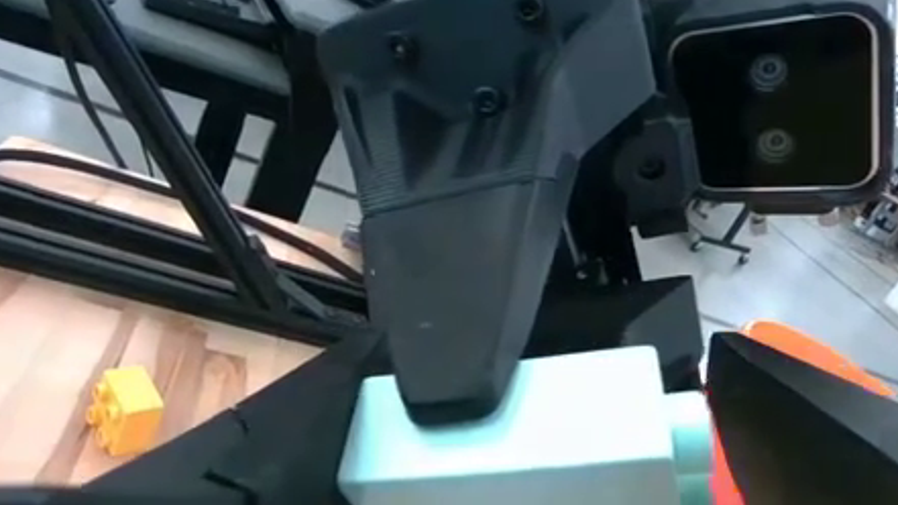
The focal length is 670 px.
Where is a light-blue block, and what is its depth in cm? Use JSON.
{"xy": [518, 501], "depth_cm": 7.7}
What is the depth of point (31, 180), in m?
0.49
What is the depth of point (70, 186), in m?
0.51
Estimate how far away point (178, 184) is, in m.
0.41
